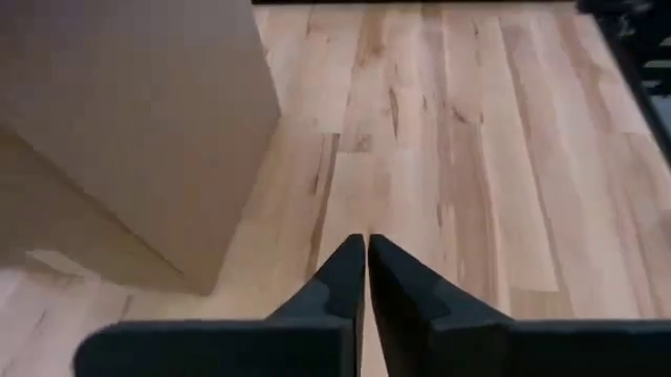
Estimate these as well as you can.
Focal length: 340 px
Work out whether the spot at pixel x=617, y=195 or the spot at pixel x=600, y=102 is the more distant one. the spot at pixel x=600, y=102
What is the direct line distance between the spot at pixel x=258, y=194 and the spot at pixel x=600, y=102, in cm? about 44.8 centimetres
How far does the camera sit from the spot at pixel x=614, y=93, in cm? about 44.1 centimetres
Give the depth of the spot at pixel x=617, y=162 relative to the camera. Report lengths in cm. about 38.0 centimetres
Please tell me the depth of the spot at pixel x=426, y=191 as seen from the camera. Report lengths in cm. about 37.7 centimetres
